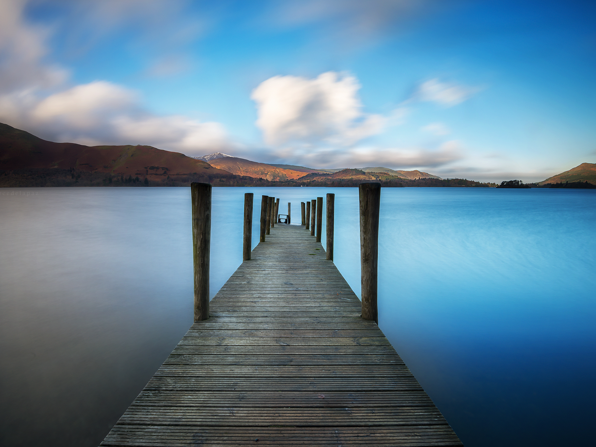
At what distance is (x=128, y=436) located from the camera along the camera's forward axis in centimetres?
195

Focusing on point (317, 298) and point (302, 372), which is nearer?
point (302, 372)

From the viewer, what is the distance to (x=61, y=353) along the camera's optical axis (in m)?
4.34

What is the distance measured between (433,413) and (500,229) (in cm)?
2296

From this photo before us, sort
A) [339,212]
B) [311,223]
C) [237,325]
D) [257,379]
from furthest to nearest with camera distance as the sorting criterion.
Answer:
[339,212], [311,223], [237,325], [257,379]

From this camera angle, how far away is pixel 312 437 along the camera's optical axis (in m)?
1.98

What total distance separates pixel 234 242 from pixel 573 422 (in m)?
13.9

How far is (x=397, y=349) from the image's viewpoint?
4950 millimetres

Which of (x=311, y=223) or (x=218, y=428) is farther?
(x=311, y=223)

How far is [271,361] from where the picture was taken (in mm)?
2875

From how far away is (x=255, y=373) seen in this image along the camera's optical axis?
2.66 metres

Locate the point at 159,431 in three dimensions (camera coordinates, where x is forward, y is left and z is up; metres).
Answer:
(1.98, 0.94, -1.41)

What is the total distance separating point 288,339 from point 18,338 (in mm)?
4750

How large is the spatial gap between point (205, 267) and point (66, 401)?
214 centimetres

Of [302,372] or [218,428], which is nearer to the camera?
[218,428]

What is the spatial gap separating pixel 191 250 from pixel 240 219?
1404cm

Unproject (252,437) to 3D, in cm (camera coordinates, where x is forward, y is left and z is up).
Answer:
(195, 30, -142)

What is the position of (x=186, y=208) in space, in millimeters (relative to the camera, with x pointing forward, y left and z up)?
(37587, 14311, 1821)

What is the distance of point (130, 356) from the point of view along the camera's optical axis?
444cm

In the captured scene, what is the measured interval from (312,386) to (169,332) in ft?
12.3

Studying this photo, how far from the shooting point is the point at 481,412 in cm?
352

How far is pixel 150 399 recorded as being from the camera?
2.28m

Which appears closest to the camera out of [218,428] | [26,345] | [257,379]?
[218,428]
